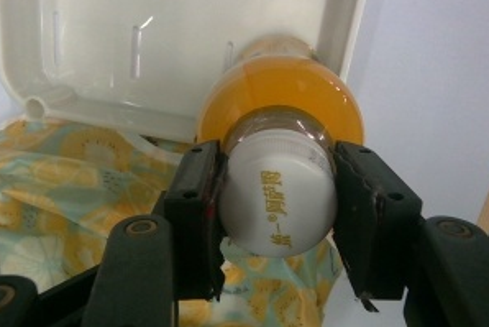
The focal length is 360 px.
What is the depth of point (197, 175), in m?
0.089
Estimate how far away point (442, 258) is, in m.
0.063
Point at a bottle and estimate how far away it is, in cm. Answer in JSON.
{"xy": [279, 114], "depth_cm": 12.1}
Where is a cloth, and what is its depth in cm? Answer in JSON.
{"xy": [59, 178], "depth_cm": 16.1}
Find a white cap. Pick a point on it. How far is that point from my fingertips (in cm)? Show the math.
Where the fingertips would meet: pixel (274, 183), depth ~ 11.4 cm
White cap: pixel (276, 204), depth ~ 9.2 cm
Ahead = object depth - fingertip depth = 9.2 - 11.4 = -2.2 cm
Right of the fingertips ~ -0.1 cm
Down from the fingertips ~ 0.4 cm
Total distance = sqrt(ahead**2 + right**2 + down**2) = sqrt((-2.2)**2 + (-0.1)**2 + 0.4**2) = 2.2 cm
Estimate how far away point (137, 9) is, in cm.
22.7
